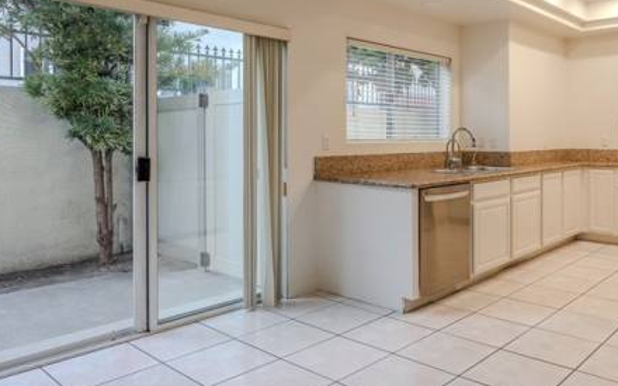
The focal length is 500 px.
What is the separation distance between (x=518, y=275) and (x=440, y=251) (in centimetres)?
114

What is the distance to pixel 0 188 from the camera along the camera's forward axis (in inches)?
120

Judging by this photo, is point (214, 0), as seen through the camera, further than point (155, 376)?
Yes

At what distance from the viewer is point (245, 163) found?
3.78 m

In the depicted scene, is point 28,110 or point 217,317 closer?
point 28,110

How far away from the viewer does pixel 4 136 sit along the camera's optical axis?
9.92 ft

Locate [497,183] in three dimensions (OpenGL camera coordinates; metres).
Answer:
(1.63, 0.08, -4.13)

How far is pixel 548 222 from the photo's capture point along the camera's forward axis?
4806 millimetres

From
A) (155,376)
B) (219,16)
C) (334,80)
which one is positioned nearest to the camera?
(155,376)

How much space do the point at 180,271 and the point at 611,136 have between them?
4.77 metres

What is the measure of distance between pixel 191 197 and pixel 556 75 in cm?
440

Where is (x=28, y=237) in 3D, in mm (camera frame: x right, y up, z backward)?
(-1505, -225, -3210)

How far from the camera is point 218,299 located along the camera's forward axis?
3.93 meters

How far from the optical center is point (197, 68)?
3.56 metres

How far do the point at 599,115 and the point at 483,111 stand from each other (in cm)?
157

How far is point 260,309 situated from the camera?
3.87 m

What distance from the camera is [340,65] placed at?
4.19m

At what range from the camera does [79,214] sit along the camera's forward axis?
3346 millimetres

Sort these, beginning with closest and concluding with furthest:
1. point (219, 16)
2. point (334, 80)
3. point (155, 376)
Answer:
point (155, 376), point (219, 16), point (334, 80)

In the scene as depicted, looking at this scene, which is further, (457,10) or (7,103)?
(457,10)

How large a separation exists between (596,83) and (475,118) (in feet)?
5.48

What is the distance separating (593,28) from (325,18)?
3.29 meters

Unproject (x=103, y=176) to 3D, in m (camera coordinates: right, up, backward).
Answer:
(-1.20, 0.12, -3.38)
